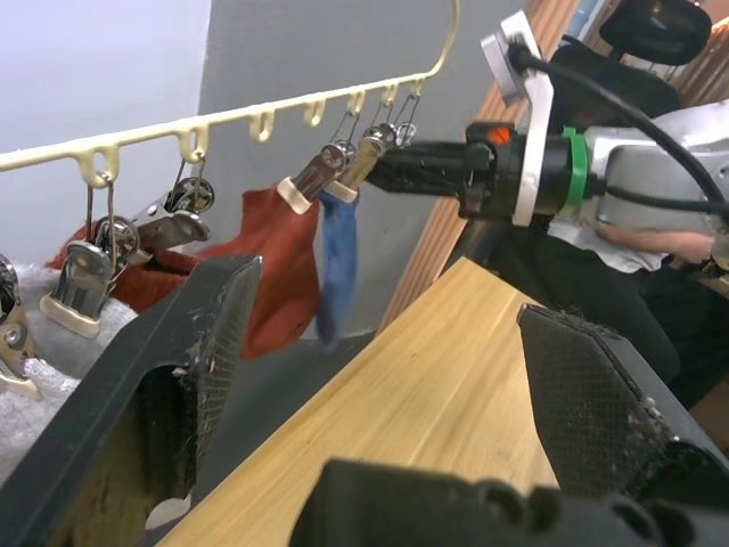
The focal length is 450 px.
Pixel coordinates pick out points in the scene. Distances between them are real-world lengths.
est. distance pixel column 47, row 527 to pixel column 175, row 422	2 centimetres
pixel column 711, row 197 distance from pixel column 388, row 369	32 centimetres
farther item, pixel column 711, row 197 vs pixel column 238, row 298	pixel column 711, row 197
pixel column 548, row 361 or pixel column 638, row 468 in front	pixel column 638, row 468
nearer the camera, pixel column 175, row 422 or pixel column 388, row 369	pixel column 175, row 422
